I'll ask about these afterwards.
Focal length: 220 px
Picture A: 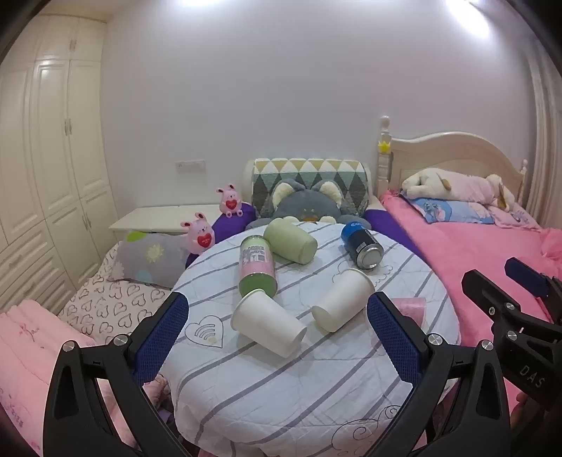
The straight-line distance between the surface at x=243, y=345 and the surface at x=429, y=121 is 1599 millimeters.
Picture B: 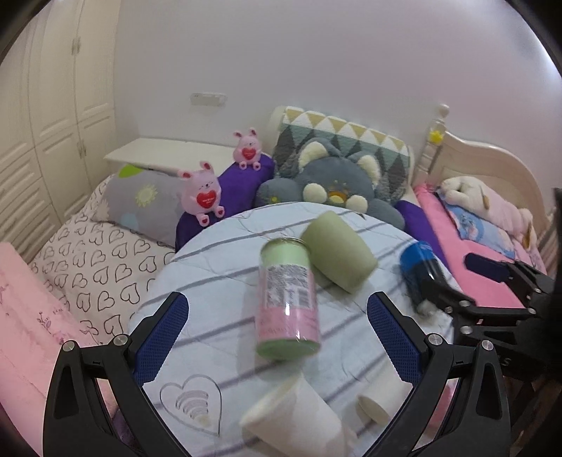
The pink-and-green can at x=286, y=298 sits 199 millimeters from the camera.
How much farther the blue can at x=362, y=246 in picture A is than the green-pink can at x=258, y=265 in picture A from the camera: 60 millimeters.
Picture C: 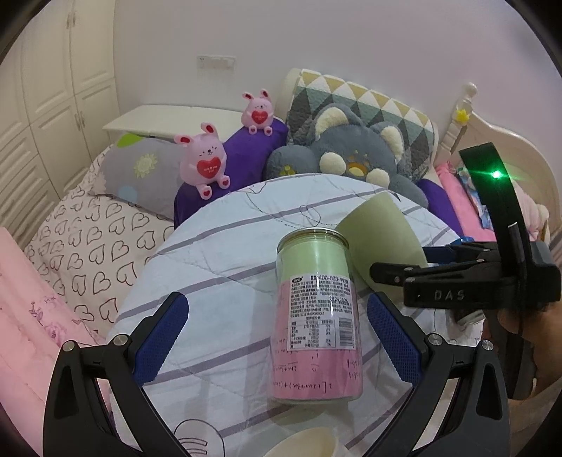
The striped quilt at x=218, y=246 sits 222 millimeters from the camera.
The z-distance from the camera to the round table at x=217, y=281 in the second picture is 271 millimeters.
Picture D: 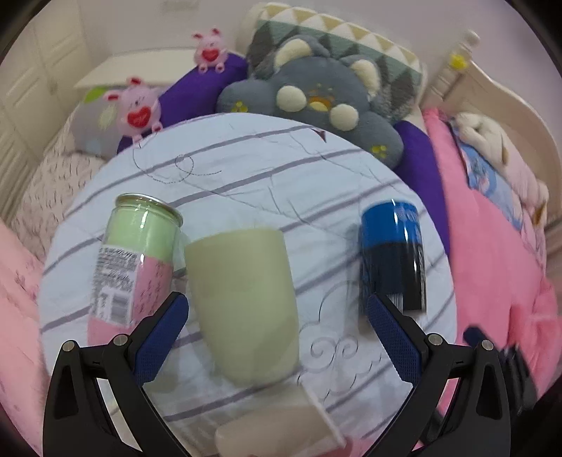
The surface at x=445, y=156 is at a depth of 600 millimeters.
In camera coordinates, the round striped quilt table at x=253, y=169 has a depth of 238 millimeters.
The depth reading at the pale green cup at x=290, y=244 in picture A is 447 millimeters.
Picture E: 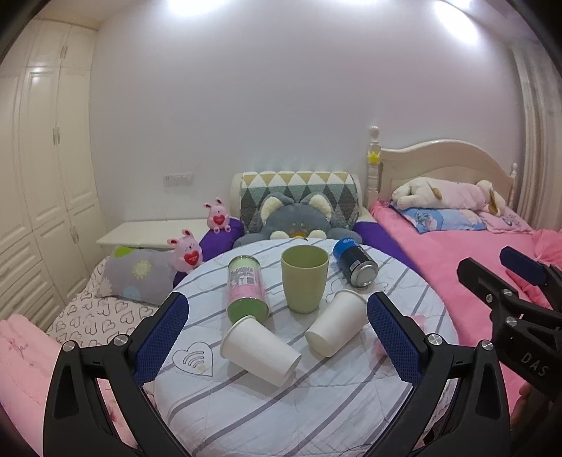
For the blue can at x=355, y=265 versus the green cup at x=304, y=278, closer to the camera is the green cup.
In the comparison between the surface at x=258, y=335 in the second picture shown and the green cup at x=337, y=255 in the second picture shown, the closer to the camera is the surface at x=258, y=335 in the second picture shown.
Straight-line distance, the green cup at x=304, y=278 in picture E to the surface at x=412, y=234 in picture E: 874 millimeters.
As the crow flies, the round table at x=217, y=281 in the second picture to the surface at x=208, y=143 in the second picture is 1239 millimeters.
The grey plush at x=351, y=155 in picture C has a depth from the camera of 717 millimeters.
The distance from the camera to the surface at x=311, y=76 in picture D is 553 millimeters.
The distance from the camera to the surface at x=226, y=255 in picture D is 126 millimeters.
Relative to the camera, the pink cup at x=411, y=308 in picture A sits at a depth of 250 millimeters.
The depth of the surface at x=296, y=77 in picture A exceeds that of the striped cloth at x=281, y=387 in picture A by 835 millimeters.
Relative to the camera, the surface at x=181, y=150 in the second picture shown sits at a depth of 1182 millimeters.
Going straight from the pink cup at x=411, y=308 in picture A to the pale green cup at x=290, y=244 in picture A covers 268 millimeters.
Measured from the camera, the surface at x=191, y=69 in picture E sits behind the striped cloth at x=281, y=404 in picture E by 833 millimeters.
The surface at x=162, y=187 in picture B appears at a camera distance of 889 millimeters.
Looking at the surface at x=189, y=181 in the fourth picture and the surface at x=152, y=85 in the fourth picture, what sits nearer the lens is the surface at x=189, y=181 in the fourth picture.
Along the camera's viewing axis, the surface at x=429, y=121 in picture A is 1045 millimeters out.
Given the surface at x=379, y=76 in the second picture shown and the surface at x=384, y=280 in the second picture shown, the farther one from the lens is the surface at x=379, y=76 in the second picture shown.
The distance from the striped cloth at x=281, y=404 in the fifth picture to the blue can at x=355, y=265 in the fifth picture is 285 millimeters.
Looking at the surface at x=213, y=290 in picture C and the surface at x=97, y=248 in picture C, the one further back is the surface at x=97, y=248 in picture C.
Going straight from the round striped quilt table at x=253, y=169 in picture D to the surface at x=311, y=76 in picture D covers 543 millimeters.
